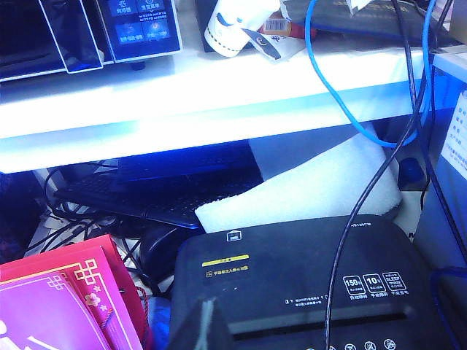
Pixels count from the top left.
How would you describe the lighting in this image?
Bright and overexposed, with a strong blue tint.
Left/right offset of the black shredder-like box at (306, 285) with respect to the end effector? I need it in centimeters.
right: 9.3 cm
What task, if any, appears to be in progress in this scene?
No clear task; items are simply being stored.
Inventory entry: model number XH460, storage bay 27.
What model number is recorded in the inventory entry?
The recorded model number is XH460.
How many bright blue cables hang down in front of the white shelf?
There is one bright blue cable in front of the shelf.
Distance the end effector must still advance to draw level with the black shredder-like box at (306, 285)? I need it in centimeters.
22.8 cm
